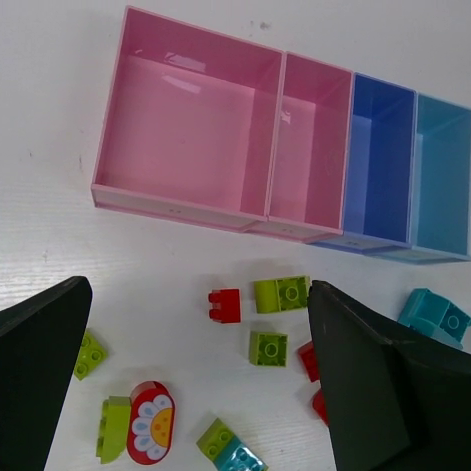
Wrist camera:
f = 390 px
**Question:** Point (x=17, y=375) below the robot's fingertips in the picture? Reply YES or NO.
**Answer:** YES

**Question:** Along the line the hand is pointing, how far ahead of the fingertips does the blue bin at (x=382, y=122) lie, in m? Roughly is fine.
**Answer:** 0.31 metres

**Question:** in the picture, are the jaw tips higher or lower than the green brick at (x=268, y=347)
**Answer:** higher

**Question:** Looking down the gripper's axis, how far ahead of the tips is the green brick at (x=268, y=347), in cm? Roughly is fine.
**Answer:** 9 centimetres

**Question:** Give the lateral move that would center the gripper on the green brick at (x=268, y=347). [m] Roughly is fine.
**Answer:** right: 0.06 metres

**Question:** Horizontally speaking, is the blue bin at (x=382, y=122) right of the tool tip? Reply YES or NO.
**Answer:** YES

